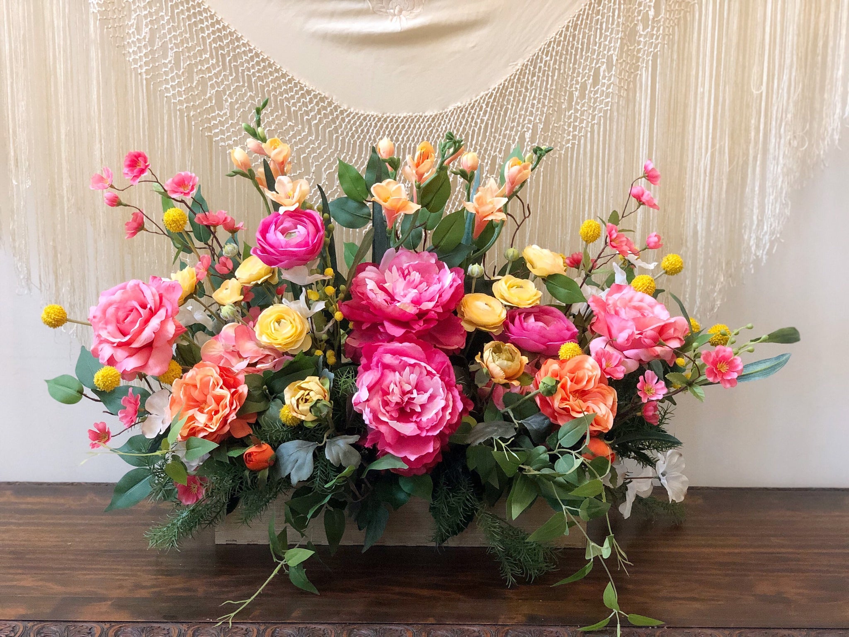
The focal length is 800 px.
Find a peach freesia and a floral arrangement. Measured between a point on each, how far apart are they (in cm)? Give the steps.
Peach freesia: at (393, 200), depth ~ 73.0 cm
Floral arrangement: at (393, 360), depth ~ 73.1 cm
Gap in the image plane ~ 14.7 cm
Depth gap = 73.1 - 73.0 = 0.1 cm
Straight-line distance = sqrt(gap in the image plane**2 + depth gap**2) = sqrt(14.7**2 + 0.1**2) = 14.7 cm
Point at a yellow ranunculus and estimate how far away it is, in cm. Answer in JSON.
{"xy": [284, 329], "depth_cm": 74.3}
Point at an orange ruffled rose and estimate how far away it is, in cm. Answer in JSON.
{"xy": [209, 402], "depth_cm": 73.9}
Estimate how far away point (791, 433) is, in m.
1.134
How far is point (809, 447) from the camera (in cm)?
113.6
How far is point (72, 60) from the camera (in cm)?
96.1
